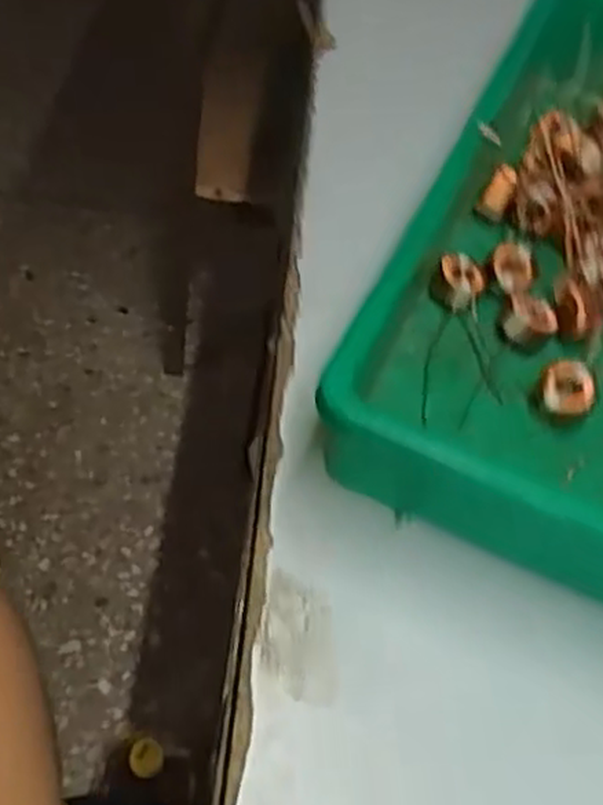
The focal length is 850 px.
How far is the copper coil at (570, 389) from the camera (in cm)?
36.9
